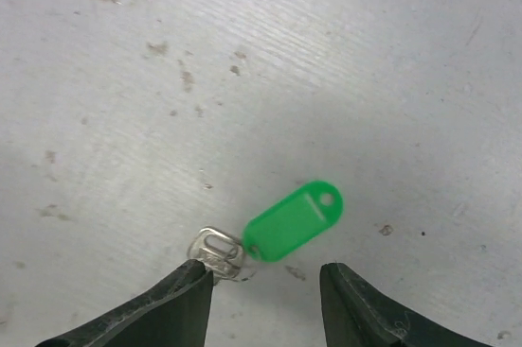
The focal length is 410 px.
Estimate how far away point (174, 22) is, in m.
0.165
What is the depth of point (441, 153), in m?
0.172
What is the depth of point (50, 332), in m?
0.205
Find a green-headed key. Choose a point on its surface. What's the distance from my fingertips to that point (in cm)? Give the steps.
Where the fingertips would meet: pixel (263, 266), depth ≈ 14.9 cm
Green-headed key: pixel (306, 212), depth ≈ 18.1 cm
Forward = object depth - fingertip depth = 18.1 - 14.9 = 3.2 cm
Right of the fingertips ≈ 1.8 cm
Down from the fingertips ≈ -2.0 cm
Total distance = sqrt(forward^2 + right^2 + down^2) = sqrt(3.2^2 + 1.8^2 + (-2.0)^2) = 4.2 cm
